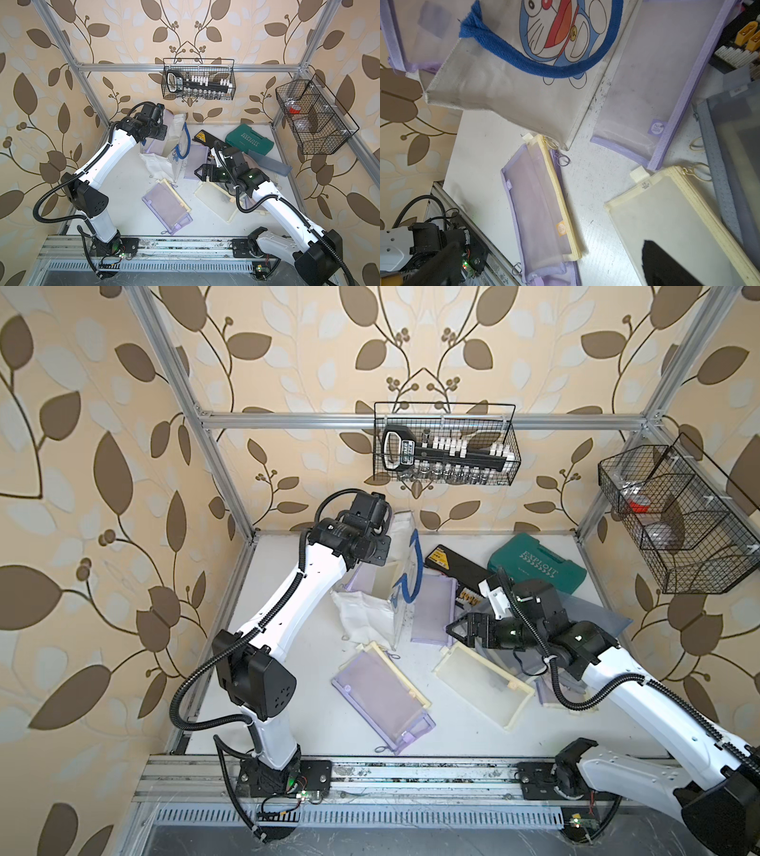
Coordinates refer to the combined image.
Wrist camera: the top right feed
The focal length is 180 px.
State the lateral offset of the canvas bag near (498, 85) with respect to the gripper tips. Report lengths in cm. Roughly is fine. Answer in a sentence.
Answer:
The left-right offset of the canvas bag near (498, 85) with respect to the end effector is 6cm left.
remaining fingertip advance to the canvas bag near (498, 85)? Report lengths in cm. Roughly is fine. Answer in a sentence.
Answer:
Along where the gripper points, the separation between its tips and the canvas bag near (498, 85) is 16cm.
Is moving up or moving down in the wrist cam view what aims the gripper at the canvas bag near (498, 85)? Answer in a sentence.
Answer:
In the wrist camera image, pointing straight at the canvas bag near (498, 85) requires the gripper to move up.
